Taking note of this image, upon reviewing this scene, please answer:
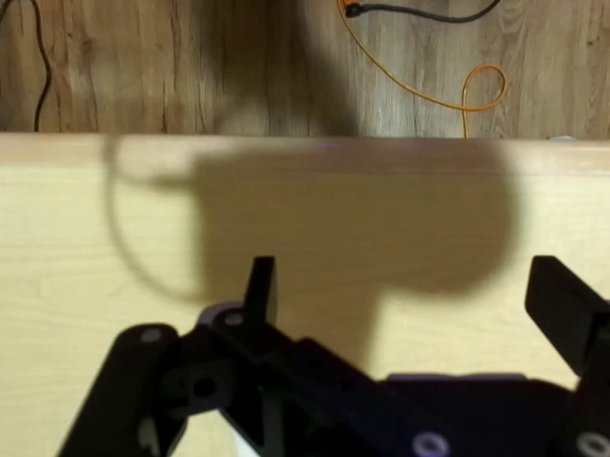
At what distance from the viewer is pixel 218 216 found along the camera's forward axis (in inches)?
14.54

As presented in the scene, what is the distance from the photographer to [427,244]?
35.9 cm

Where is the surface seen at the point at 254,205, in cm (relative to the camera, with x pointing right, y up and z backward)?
(-3.9, 1.8, -36.5)

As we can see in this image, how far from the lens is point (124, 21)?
111.1cm

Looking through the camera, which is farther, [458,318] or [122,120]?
[122,120]

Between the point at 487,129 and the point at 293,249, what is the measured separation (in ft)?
2.862

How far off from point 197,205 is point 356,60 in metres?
0.828

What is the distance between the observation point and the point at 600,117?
1056 mm

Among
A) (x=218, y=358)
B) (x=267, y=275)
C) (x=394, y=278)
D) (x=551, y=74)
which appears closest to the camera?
(x=218, y=358)

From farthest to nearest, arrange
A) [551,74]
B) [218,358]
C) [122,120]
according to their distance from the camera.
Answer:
[122,120] > [551,74] > [218,358]

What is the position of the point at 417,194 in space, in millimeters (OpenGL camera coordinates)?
(85, 26, -352)

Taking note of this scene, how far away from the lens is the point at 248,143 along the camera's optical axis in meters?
0.362

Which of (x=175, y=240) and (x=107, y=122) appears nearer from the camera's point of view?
(x=175, y=240)

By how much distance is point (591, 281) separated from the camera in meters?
0.354

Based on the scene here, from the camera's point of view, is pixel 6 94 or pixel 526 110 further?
pixel 6 94

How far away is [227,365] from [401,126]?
105.3cm

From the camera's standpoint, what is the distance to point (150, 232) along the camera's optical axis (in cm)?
37.7

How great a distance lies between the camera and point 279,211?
1.194 feet

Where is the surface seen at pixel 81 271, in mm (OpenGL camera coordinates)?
(-184, -35, -389)

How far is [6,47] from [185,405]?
1.335 m

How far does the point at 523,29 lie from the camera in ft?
3.402

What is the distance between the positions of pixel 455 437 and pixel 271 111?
3.604 feet

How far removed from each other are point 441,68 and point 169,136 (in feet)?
2.865
